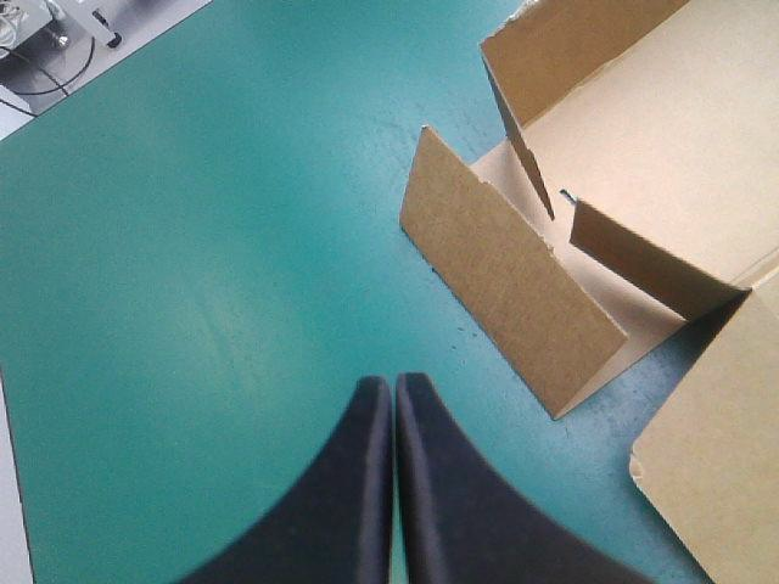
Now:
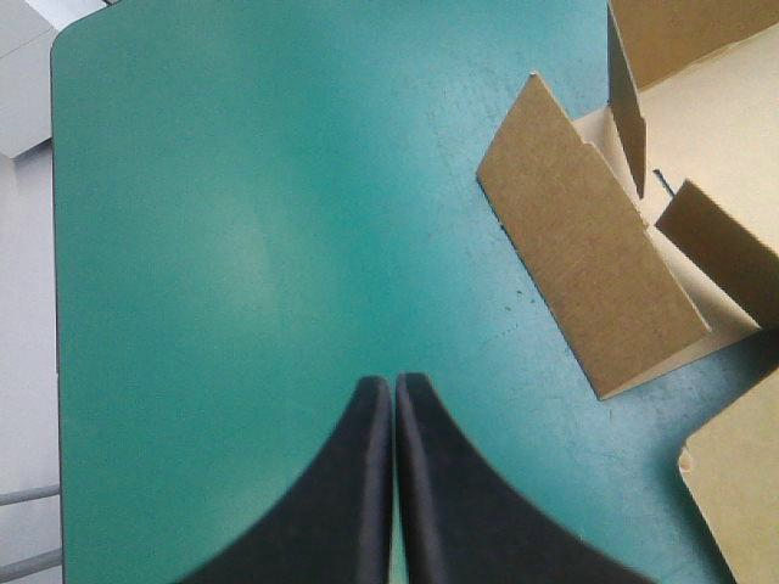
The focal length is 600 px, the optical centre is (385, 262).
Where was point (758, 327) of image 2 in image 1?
[684, 320]
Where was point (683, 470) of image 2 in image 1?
[635, 476]
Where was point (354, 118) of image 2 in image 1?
[278, 190]
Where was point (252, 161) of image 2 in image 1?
[186, 248]
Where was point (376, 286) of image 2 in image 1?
[325, 349]
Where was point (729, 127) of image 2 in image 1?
[620, 138]
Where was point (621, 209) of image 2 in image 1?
[526, 237]
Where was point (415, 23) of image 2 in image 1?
[320, 91]
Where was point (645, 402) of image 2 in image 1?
[597, 413]
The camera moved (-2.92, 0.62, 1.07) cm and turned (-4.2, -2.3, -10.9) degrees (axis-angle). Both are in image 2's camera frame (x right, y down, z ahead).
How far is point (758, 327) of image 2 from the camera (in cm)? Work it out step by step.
In image 1: (684, 320)
Lens distortion: small
Corrected for the turn = (684, 320) rotated by (4.2, 2.3, 10.9) degrees = (700, 335)
Parallax in x = 700 − 758 = -58 px
Pixels from centre = 700 − 385 = 315 px
Depth = (focal length × move right − pixels from centre × move ahead) / parallax = (600 × (-2.92) − 315 × 1.07) / (-58) = (-1752 − 337.05) / (-58) = -2089.05 / (-58) = 36.0 cm
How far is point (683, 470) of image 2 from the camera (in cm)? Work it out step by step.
In image 1: (635, 476)
Lens distortion: small
Corrected for the turn = (635, 476) rotated by (4.2, 2.3, 10.9) degrees = (616, 476)
Parallax in x = 616 − 683 = -67 px
Pixels from centre = 616 − 385 = 231 px
Depth = (focal length × move right − pixels from centre × move ahead) / parallax = (600 × (-2.92) − 231 × 1.07) / (-67) = (-1752 − 247.17) / (-67) = -1999.17 / (-67) = 29.8 cm
